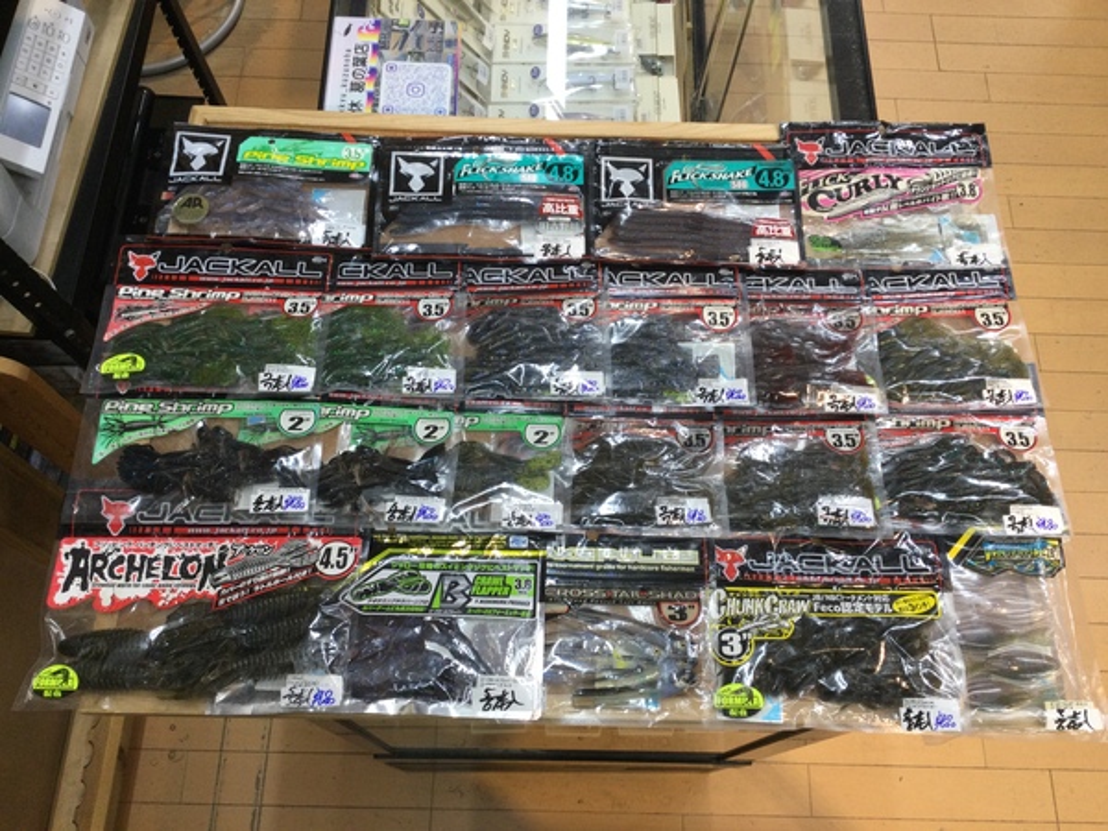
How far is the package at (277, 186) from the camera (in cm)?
77.3
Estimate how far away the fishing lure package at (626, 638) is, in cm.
65.2
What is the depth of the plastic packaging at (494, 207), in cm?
77.3
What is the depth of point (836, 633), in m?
0.65
